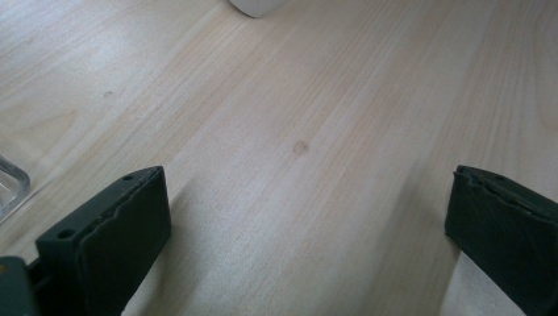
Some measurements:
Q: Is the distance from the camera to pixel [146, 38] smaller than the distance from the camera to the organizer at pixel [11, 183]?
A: no
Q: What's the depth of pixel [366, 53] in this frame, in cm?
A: The camera is 13.3 centimeters from pixel [366, 53].
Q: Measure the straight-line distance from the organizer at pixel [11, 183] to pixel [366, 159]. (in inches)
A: My estimate is 5.1 inches.
